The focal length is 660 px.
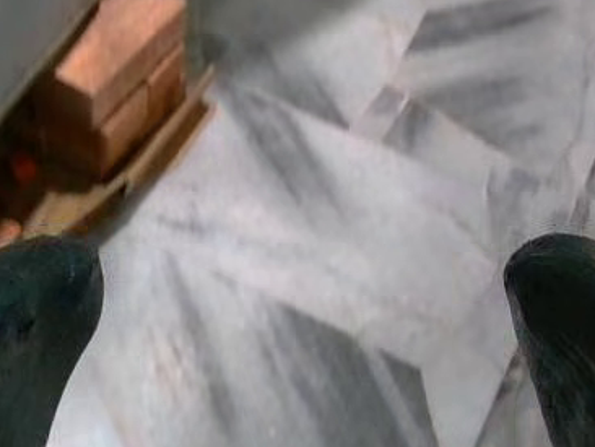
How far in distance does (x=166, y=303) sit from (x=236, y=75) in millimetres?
411

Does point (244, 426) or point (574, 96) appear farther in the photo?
point (574, 96)

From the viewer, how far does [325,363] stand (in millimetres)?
848

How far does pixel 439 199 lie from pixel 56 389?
958 millimetres

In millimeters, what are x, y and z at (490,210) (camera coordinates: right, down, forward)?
(288, -20, 1016)

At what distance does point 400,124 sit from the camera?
107.2 centimetres

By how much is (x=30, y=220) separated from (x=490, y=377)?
0.635 m

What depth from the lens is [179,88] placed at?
3.115ft

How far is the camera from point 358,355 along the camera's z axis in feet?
2.829

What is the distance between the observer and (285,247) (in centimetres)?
91.7

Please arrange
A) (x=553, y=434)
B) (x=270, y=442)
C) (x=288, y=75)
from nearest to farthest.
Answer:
1. (x=553, y=434)
2. (x=270, y=442)
3. (x=288, y=75)

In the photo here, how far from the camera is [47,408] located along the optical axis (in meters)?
0.082

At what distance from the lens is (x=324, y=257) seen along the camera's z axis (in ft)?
3.023

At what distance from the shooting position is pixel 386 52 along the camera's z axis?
1.155 metres

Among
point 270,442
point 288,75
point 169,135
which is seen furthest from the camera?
point 288,75

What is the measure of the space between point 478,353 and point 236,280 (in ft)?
1.099

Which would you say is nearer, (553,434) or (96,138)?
(553,434)

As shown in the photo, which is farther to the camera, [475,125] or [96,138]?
[475,125]

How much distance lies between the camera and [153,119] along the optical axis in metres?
0.910

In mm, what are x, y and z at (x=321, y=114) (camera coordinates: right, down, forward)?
(36, -172, 1050)

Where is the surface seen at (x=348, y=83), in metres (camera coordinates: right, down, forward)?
(0.083, -0.231, 1.098)

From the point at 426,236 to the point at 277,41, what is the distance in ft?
1.386

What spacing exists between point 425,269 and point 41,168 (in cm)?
55.0
